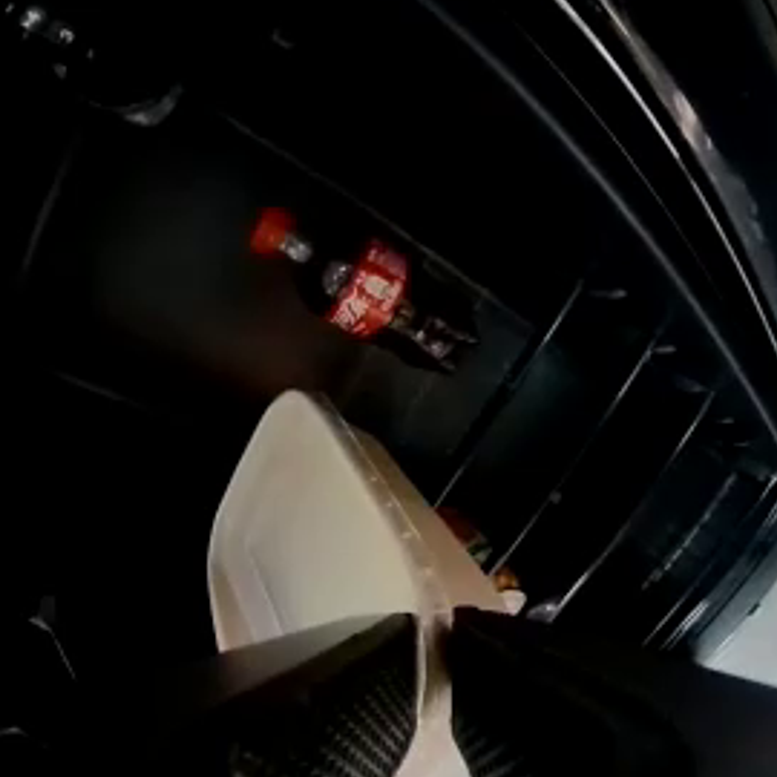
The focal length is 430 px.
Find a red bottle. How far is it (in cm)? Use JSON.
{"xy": [361, 292], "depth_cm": 25.2}
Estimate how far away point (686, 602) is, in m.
0.628
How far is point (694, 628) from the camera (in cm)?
66.0
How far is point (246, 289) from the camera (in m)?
0.424
